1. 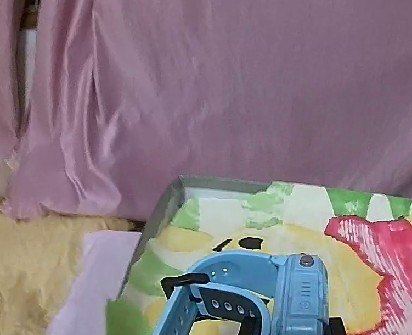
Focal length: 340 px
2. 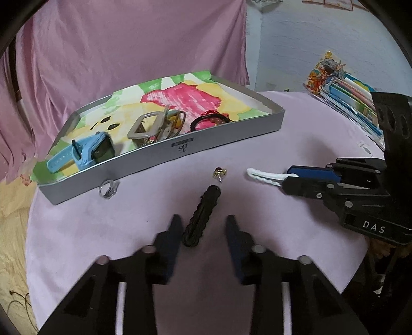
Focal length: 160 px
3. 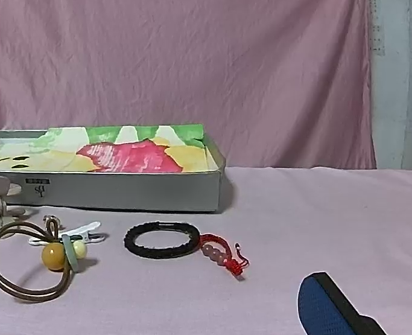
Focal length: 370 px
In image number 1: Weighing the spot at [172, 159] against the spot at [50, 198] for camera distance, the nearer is the spot at [50, 198].
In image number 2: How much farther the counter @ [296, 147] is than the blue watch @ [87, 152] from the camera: 7.6cm.
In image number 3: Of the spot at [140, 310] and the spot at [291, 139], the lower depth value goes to the spot at [140, 310].
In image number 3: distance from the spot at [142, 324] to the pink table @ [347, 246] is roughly 17.6cm
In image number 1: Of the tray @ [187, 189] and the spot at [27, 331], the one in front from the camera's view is the tray @ [187, 189].
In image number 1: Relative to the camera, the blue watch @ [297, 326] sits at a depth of 9.5cm.
